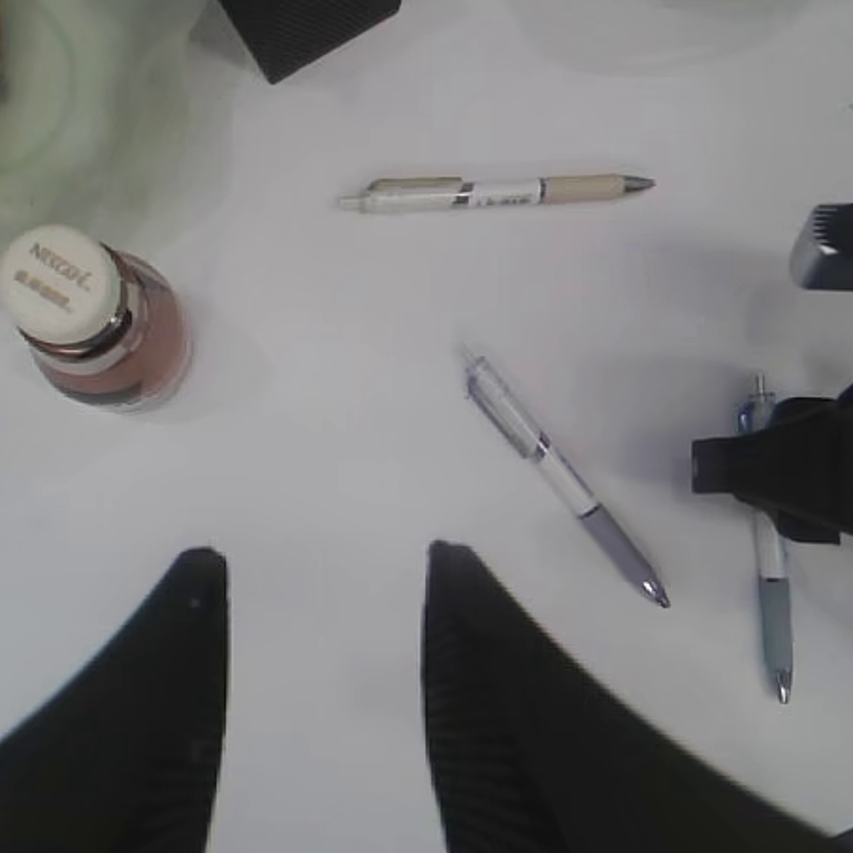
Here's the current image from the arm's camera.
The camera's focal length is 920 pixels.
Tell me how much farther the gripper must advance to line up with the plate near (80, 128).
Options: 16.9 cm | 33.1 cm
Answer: 33.1 cm
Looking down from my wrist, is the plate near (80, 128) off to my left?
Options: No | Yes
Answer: Yes
